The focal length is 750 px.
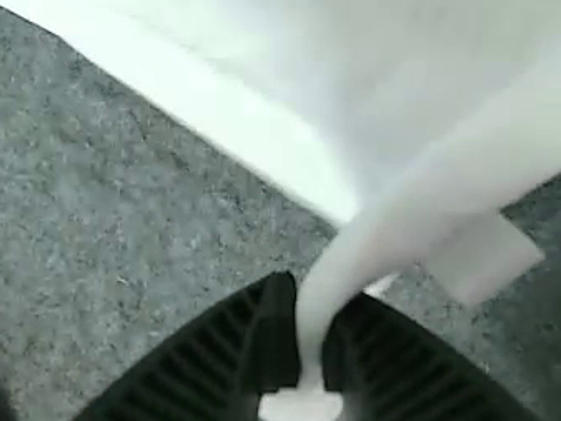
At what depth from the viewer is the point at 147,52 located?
0.225 m

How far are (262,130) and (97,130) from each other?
0.222 ft

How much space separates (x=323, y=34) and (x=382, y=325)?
10.7cm

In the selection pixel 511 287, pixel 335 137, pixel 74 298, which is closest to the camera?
pixel 335 137

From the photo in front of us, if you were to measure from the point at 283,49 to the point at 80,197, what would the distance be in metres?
0.096

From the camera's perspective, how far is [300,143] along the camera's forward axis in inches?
8.26

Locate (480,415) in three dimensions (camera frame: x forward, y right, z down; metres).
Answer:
(0.094, 0.025, 0.026)

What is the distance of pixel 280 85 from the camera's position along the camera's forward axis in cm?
20.9

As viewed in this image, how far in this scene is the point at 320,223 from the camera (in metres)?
0.244

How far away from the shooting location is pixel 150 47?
22.4cm

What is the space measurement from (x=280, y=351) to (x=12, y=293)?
0.598 feet

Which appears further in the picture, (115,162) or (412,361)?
(115,162)

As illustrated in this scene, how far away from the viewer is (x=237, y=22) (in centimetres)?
21.0

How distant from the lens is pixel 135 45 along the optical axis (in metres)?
0.226

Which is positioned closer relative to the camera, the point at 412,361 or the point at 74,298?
the point at 412,361

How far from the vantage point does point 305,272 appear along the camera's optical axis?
250 mm

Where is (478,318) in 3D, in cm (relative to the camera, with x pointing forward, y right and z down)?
(24.0, 6.4, 3.5)

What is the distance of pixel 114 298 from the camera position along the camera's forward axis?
0.879 ft

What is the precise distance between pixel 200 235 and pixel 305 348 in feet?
0.444

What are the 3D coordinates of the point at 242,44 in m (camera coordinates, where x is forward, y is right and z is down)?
(0.211, -0.011, -0.047)

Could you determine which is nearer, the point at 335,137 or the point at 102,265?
the point at 335,137

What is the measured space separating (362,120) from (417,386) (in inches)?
4.32

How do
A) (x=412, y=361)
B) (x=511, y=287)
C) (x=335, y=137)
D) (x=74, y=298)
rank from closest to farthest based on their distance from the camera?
1. (x=412, y=361)
2. (x=335, y=137)
3. (x=511, y=287)
4. (x=74, y=298)
